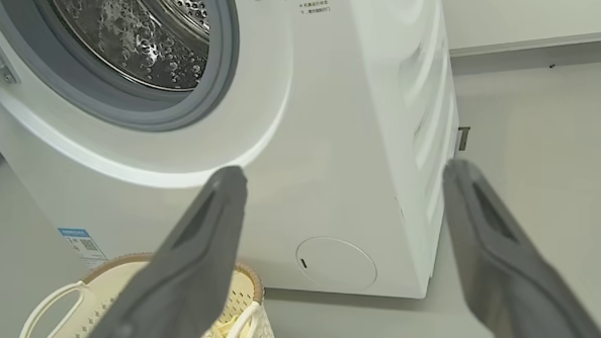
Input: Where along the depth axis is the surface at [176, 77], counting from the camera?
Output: 68.5 centimetres, roughly.
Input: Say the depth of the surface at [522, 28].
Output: The depth is 107.0 centimetres.
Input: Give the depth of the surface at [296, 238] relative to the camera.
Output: I'd estimate 68.2 centimetres.
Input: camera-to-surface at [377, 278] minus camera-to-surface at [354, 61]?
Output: Roughly 19.8 centimetres.
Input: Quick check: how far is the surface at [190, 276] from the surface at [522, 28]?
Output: Around 115.9 centimetres, point to point.
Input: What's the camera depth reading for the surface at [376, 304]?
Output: It's 73.7 centimetres away.
